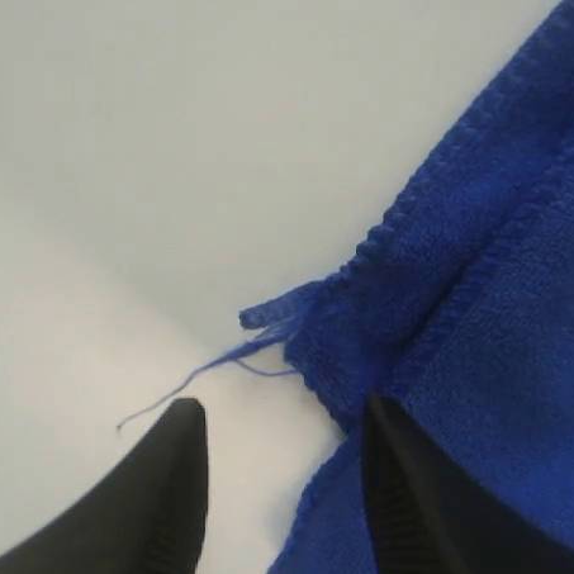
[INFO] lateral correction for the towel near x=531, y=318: Right.
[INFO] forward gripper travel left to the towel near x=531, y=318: 2.8 cm.
